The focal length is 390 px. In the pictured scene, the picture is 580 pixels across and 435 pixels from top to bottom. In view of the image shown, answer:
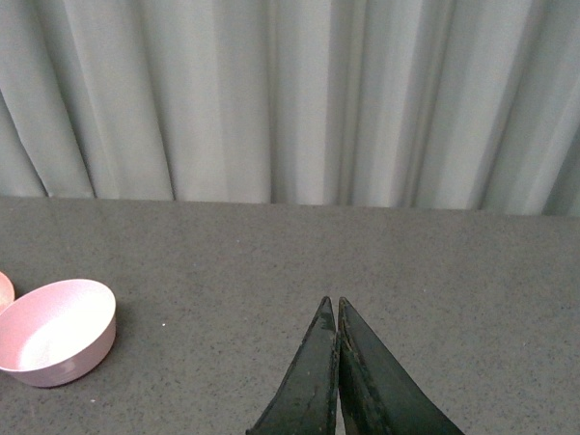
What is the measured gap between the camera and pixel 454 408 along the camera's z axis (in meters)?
0.363

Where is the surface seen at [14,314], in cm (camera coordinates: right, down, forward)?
(-29.3, 10.4, 40.7)

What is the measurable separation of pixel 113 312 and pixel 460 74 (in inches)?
22.79

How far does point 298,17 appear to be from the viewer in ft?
1.740

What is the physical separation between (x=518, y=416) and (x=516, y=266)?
0.245 meters

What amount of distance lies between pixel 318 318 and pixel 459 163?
634 mm

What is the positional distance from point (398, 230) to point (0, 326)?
1.739 ft

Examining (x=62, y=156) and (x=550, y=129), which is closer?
(x=550, y=129)

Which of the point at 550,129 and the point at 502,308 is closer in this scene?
the point at 502,308

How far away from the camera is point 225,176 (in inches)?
26.03

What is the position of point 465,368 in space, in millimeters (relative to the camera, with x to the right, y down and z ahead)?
(185, 160, 399)

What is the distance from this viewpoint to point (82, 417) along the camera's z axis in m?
0.356

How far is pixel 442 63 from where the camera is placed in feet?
1.954

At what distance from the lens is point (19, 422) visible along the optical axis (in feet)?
1.157

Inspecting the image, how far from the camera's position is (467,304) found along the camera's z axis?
47.8cm

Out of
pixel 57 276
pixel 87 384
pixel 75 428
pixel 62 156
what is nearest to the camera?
pixel 75 428

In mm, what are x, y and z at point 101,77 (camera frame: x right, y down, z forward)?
(-270, -201, 551)

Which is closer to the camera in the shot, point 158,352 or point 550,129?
point 158,352

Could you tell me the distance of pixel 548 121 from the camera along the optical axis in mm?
594

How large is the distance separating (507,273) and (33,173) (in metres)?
0.782

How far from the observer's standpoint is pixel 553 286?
1.658ft

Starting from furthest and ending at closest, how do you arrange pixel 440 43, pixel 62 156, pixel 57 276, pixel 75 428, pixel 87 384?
1. pixel 62 156
2. pixel 440 43
3. pixel 57 276
4. pixel 87 384
5. pixel 75 428

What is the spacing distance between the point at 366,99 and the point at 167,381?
19.47 inches
